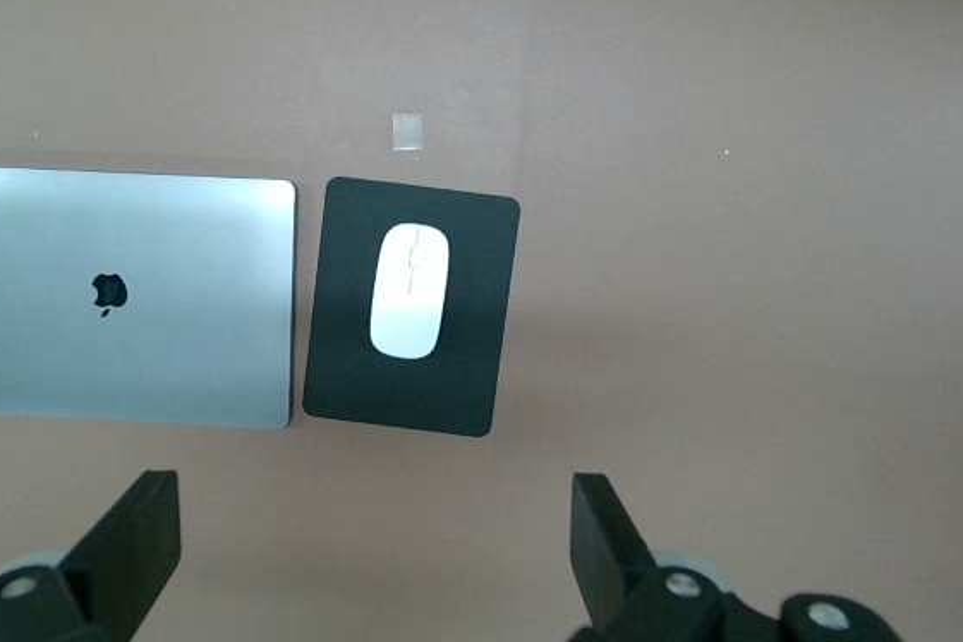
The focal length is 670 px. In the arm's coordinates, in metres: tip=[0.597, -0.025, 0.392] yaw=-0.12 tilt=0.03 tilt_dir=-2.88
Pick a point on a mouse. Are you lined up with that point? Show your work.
Mouse: pixel (411, 268)
Where the gripper would land: (422, 263)
Error right in the picture: about -0.010 m
Error up in the picture: about -0.004 m
Picture right, in the arm's axes = (cos(yaw), sin(yaw)) = (cos(-0.12), sin(-0.12)) = (0.993, -0.120)
Picture up, in the arm's axes = (-sin(yaw), cos(yaw)) = (0.120, 0.993)
Move = error right * picture right + error up * picture up = -0.010 * (0.993, -0.120) + (-0.004) * (0.120, 0.993) = (-0.010, -0.003) m
New position = tip + move = (0.597, -0.025) + (-0.010, -0.003) = (0.587, -0.028) m
Distance to move = sqrt((-0.010)^2 + (-0.003)^2) = 0.010 m
Lined up (within 0.02 m)? 0.010 < 0.02, so yes
